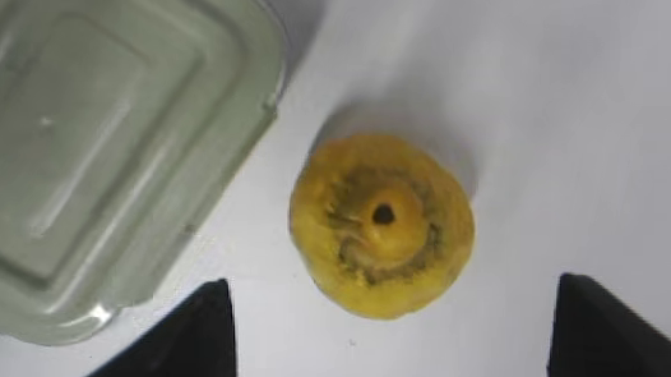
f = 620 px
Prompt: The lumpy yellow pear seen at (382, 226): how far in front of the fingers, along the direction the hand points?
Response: 6.8cm

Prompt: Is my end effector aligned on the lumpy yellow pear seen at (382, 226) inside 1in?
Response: Yes

